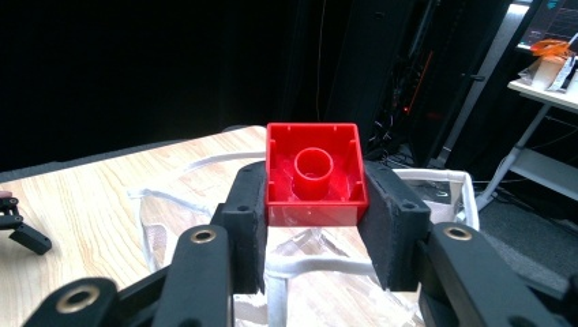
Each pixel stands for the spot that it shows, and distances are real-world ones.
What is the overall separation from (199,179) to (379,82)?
1263mm

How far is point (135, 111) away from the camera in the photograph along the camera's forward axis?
133.0 cm

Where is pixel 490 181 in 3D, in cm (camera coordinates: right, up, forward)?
(127.6, -11.7, 186.3)

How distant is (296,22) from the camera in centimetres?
143.8

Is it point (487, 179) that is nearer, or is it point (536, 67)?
point (536, 67)

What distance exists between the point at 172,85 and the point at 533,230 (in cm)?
207.4

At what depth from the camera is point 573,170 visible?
1505 millimetres

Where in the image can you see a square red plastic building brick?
[314,175]

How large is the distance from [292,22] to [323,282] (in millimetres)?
1379

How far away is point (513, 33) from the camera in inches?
66.63

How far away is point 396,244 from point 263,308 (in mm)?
123

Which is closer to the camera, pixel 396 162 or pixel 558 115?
pixel 558 115

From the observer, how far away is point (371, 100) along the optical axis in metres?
1.58

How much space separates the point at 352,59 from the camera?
1584mm

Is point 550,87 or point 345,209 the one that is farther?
point 550,87

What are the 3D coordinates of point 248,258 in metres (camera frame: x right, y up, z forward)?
(-0.010, -0.023, 0.072)

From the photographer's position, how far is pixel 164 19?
47.38 inches

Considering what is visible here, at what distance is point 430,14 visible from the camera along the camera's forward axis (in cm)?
181.8
